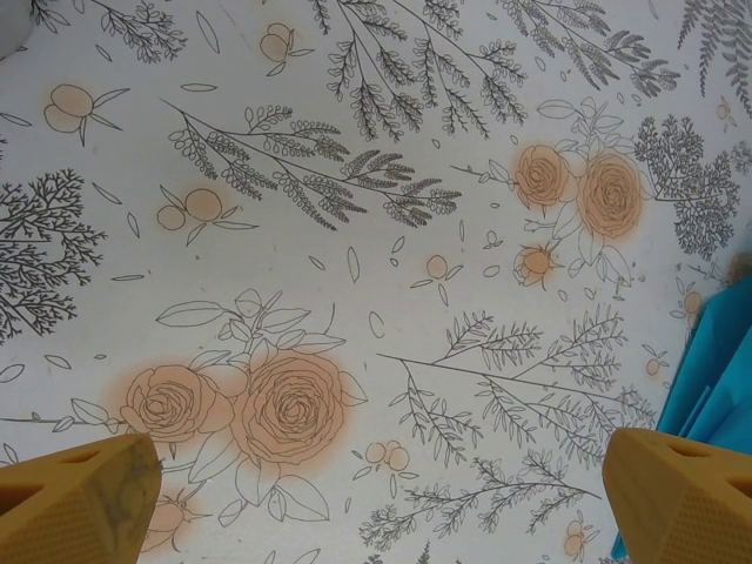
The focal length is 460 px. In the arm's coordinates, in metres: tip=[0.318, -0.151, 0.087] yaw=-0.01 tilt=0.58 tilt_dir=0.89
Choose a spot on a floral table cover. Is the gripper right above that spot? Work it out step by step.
Floral table cover: pixel (377, 253)
Going straight down, the gripper lands at: (299, 380)
Gap right in the image ≈ 0.031 m
Gap up in the image ≈ 0.046 m
Image right, in the arm's axes = (cos(yaw), sin(yaw)) = (cos(-0.01), sin(-0.01)) = (1.000, -0.010)
Image up, in the arm's axes = (-sin(yaw), cos(yaw)) = (0.010, 1.000)
Move = gap right · image right + gap up · image up = 0.031 · (1.000, -0.010) + 0.046 · (0.010, 1.000) = (0.031, 0.046) m
Target = tip + move = (0.318, -0.151) + (0.031, 0.046) = (0.349, -0.105) m
Length of the move = √(0.031² + 0.046²) = 0.055 m
Lined up (within 0.02 m)? 0.055 ≥ 0.02, so no
